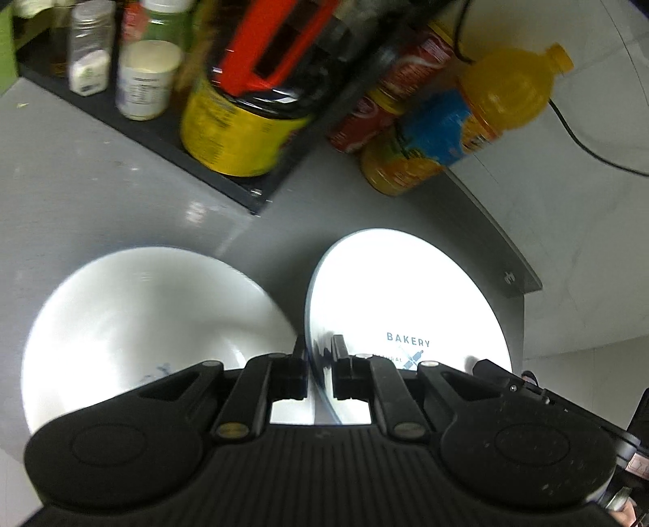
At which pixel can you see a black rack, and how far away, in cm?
[162,138], 21.1 cm

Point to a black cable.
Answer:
[593,154]

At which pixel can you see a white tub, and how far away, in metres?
[146,79], 0.174 metres

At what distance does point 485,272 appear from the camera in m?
0.472

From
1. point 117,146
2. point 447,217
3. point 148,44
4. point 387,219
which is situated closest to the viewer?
point 148,44

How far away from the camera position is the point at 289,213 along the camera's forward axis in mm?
290

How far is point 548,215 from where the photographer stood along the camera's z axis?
38.8 cm

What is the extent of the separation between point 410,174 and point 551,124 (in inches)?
8.29

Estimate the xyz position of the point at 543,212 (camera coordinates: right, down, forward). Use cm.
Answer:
(36.0, -9.3, 38.7)

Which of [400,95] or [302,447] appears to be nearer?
[302,447]

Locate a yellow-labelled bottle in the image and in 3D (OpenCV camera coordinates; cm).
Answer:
[239,126], at (-5.5, -9.6, 18.3)

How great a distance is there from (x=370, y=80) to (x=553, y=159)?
1.135 feet

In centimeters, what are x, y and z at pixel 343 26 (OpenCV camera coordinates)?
(1.3, -14.1, 13.4)

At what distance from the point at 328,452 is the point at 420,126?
1.001ft

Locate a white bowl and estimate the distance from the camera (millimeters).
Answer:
(138, 324), 182 millimeters

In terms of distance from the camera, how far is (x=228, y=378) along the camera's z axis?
9.1 cm

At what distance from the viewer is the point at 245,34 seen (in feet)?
0.410

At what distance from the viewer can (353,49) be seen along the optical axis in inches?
5.81

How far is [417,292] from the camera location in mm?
203

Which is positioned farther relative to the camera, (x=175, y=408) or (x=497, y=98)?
(x=497, y=98)

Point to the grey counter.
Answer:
(102, 191)

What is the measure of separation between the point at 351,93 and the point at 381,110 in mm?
166

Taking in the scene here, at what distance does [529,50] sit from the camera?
17.4 cm
